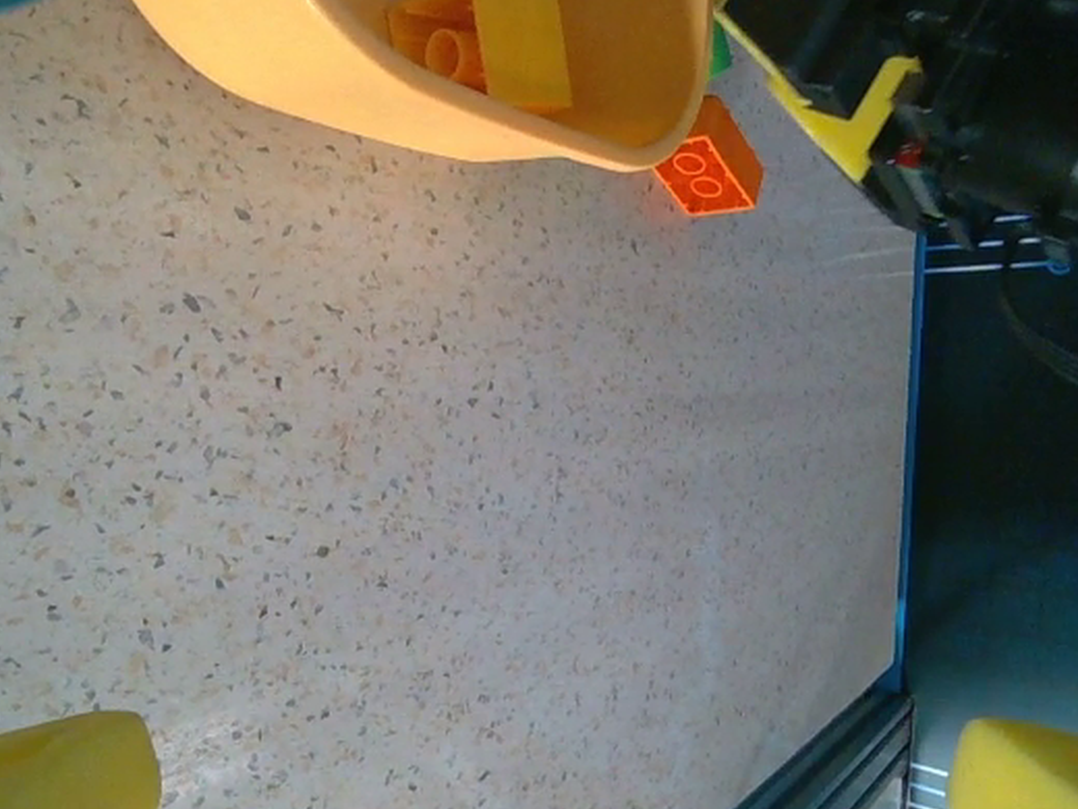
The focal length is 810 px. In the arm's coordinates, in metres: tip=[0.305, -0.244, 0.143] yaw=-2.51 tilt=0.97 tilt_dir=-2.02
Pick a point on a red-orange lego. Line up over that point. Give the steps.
Red-orange lego: at (712, 173)
Where the gripper would land: (77, 589)
Offset right in the picture: about 0.238 m
Offset up in the picture: about 0.136 m
Picture right, in the arm's axes = (cos(yaw), sin(yaw)) = (cos(-2.51), sin(-2.51)) = (-0.807, -0.590)
Picture up, in the arm's axes = (-sin(yaw), cos(yaw)) = (0.590, -0.807)
Move = offset right * picture right + offset up * picture up = 0.238 * (-0.807, -0.590) + 0.136 * (0.590, -0.807) = (-0.112, -0.250) m
Goal = tip + move = (0.305, -0.244) + (-0.112, -0.250) = (0.193, -0.494) m
Distance to move = sqrt((-0.112)^2 + (-0.250)^2) = 0.274 m
Lined up before the move (within 0.02 m)? 0.274 >= 0.02, so no
